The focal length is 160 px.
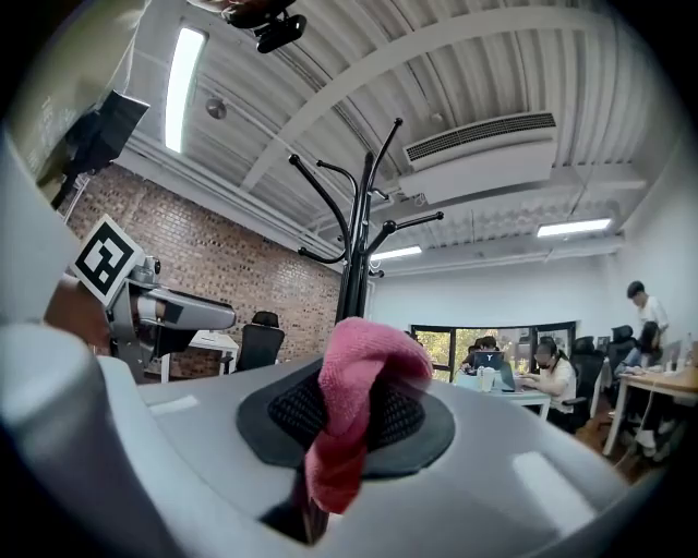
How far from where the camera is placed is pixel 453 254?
2872 millimetres

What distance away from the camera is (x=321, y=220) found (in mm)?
2463

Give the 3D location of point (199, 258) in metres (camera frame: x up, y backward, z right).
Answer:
(0.216, -1.725, -2.007)

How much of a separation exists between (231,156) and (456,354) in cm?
496.8

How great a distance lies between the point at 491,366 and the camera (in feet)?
4.571

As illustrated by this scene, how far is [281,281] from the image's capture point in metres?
2.683

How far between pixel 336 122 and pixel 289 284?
2.449 metres

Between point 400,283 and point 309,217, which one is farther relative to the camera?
point 400,283

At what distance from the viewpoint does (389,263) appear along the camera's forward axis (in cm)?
339.6

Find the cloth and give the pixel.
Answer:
(356, 414)

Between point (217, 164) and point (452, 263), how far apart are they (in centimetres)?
398.5

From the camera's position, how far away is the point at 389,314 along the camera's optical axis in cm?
366.4

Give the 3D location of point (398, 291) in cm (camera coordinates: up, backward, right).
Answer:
(-37.8, -367.4, 111.0)

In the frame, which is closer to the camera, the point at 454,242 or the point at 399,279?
the point at 454,242

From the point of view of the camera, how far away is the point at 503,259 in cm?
204.0

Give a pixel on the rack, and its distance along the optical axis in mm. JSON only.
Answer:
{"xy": [356, 257], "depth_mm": 321}

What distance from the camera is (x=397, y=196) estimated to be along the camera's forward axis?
6.863 ft

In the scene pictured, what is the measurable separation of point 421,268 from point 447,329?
1.387 m

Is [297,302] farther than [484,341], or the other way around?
[297,302]
